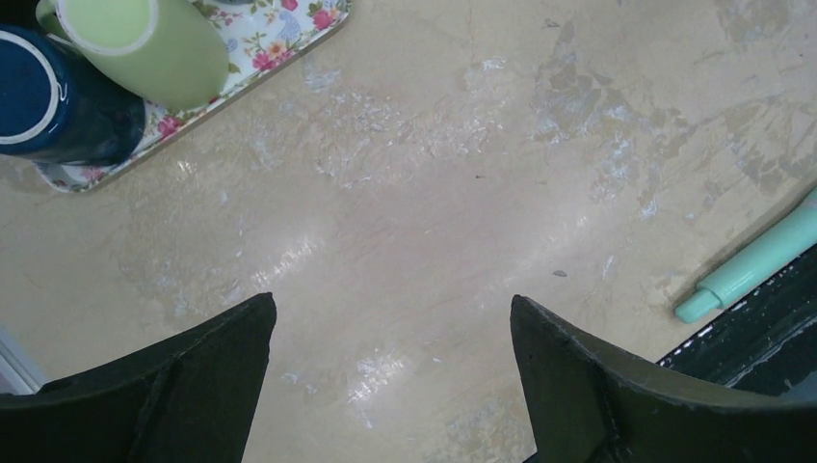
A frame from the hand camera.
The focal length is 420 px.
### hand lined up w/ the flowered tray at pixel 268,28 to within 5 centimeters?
no

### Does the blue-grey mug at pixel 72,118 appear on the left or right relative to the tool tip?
left

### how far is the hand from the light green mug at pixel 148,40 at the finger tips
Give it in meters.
0.238

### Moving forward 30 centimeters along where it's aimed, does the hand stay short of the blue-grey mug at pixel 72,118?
no

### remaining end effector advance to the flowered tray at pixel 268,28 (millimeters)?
290

